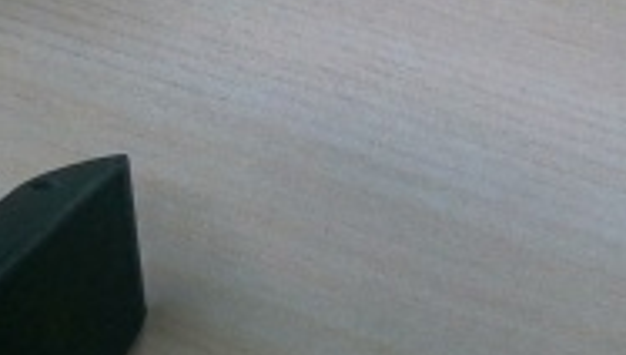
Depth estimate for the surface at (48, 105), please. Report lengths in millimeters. about 156 mm
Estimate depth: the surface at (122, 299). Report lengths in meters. about 0.093 m
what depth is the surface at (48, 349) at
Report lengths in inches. about 3.0 in
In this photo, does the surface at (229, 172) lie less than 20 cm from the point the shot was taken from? yes
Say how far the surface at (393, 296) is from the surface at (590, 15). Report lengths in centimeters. about 7.8 cm
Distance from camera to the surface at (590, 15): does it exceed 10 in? no
